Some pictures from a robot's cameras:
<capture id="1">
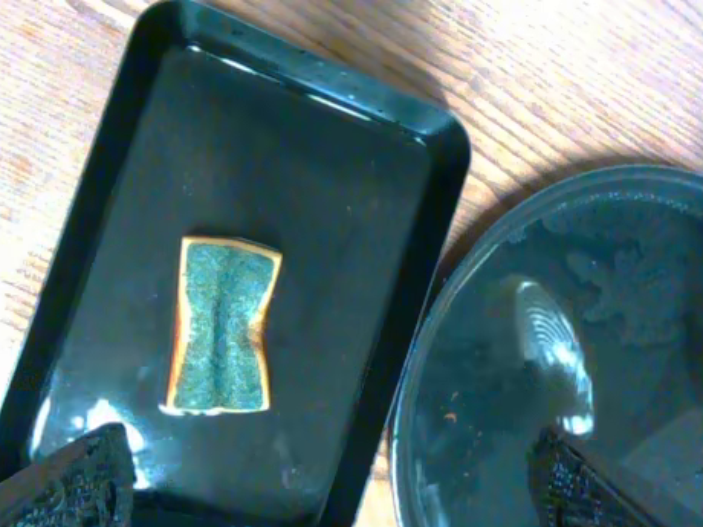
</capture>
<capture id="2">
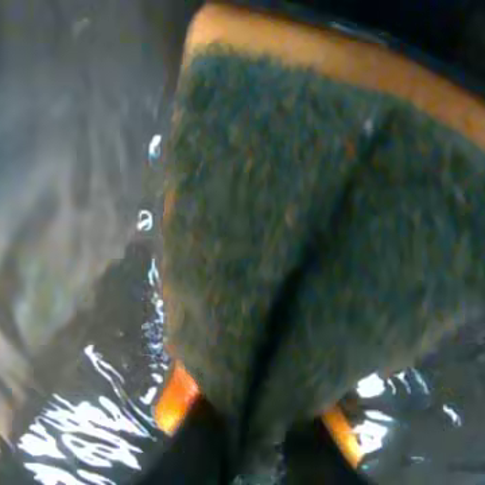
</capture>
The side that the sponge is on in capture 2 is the right.
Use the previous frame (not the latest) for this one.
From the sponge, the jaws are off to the right as seen in the photo.
